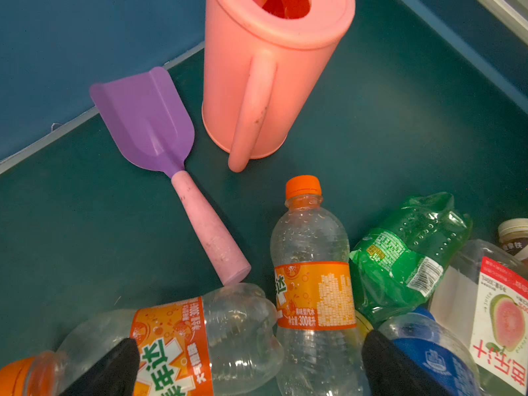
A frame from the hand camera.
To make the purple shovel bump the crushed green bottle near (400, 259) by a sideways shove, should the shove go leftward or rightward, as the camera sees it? rightward
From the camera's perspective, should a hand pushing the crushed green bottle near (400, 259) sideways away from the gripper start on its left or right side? left
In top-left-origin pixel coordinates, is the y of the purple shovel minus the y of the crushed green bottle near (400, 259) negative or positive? negative
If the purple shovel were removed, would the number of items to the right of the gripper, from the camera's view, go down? no
